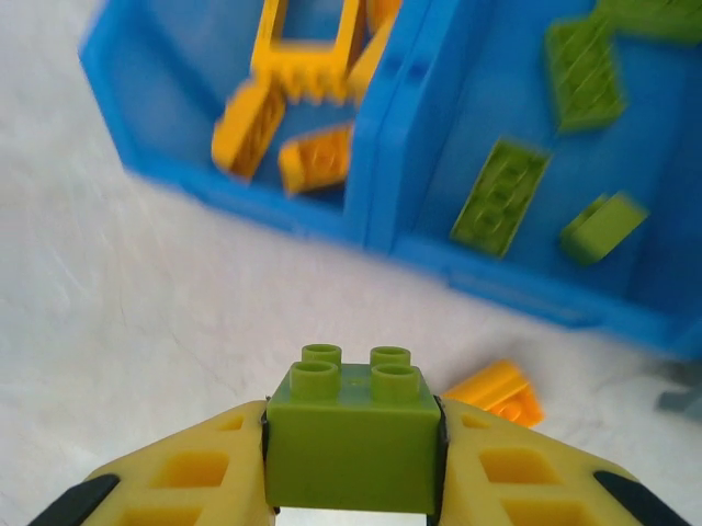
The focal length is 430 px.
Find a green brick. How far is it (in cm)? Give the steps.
Position in the image: (498, 202)
Opposite edges: (475, 248), (524, 147)
Span in pixels = sqrt((524 - 475)^2 + (248 - 147)^2) = 112 px
Actual span ≈ 6.5 cm
Depth = focal length * actual span / span in pixels = 430 * 6.5 / 112 = 25.0 cm
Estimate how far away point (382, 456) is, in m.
0.07
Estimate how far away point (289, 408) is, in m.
0.08
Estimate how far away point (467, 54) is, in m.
0.26
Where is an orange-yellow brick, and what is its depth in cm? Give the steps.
Position in the image: (245, 132)
Opposite edges: (225, 113), (272, 137)
Span in pixels = sqrt((272 - 225)^2 + (137 - 113)^2) = 53 px
Actual span ≈ 3.5 cm
Depth = focal length * actual span / span in pixels = 430 * 3.5 / 53 = 28.4 cm
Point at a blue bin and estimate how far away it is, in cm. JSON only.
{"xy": [199, 46], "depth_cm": 25.8}
